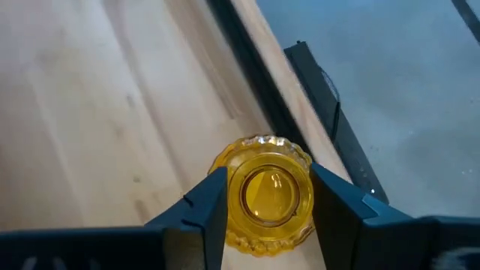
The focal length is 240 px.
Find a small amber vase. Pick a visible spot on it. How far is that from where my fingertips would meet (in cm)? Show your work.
Where the fingertips would meet: at (268, 177), depth ≈ 10.9 cm
Small amber vase: at (267, 162), depth ≈ 10.2 cm
Ahead = object depth - fingertip depth = 10.2 - 10.9 = -0.7 cm
Right of the fingertips ≈ -0.1 cm
Down from the fingertips ≈ -0.7 cm
Total distance = sqrt(ahead^2 + right^2 + down^2) = sqrt((-0.7)^2 + (-0.1)^2 + (-0.7)^2) = 1.0 cm
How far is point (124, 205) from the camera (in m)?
0.212
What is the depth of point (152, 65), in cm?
23.2
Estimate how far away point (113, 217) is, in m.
0.210
